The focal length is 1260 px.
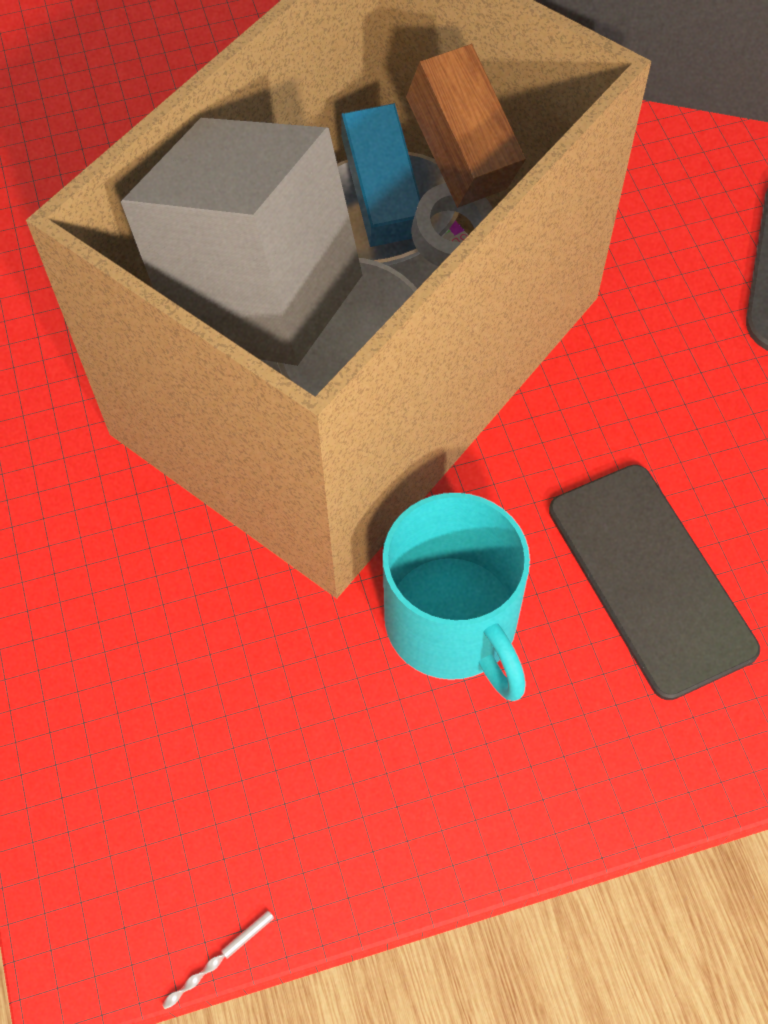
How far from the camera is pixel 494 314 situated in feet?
2.443

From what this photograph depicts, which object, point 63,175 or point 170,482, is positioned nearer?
point 170,482

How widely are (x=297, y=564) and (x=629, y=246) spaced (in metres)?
0.355

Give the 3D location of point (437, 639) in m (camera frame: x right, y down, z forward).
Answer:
(0.031, 0.073, 0.726)

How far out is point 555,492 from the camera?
2.757 ft

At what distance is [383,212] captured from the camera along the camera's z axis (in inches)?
31.27

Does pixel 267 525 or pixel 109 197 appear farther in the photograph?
pixel 267 525

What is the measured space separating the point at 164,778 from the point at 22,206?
0.465m

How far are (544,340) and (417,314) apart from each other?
0.784 ft

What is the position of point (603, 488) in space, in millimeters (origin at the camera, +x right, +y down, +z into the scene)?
(145, -15, 832)

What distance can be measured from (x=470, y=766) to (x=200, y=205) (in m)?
0.358

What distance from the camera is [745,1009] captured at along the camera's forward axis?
1375mm

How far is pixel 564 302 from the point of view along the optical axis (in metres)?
0.851

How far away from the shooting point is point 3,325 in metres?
0.908

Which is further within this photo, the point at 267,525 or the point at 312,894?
the point at 267,525

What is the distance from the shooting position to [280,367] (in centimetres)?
76.2

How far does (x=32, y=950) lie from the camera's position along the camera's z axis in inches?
27.89
